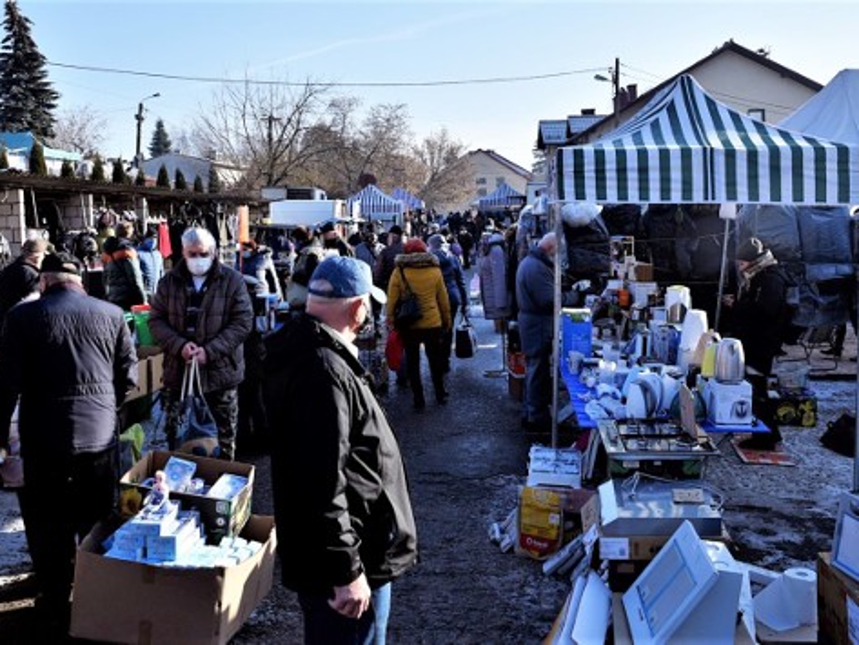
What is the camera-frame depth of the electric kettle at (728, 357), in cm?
538.3
